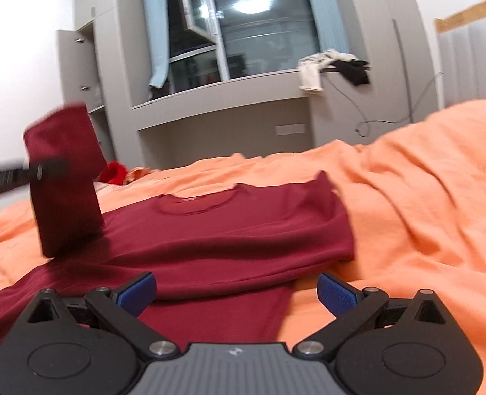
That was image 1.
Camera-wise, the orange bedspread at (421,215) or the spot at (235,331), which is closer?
the spot at (235,331)
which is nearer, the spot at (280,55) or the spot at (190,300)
the spot at (190,300)
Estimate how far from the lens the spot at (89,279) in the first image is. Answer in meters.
around 0.246 m
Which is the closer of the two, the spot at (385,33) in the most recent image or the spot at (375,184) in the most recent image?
the spot at (375,184) in the most recent image
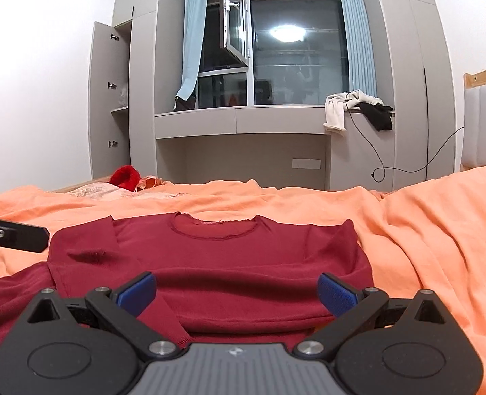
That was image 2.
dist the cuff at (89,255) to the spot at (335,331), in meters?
around 0.339 m
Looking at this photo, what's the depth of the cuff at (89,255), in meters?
around 0.298 m
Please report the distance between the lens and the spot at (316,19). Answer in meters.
around 2.123 m
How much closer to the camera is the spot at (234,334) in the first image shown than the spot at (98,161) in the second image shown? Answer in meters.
1.843 m
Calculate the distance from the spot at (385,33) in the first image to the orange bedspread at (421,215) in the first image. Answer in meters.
around 1.719 m
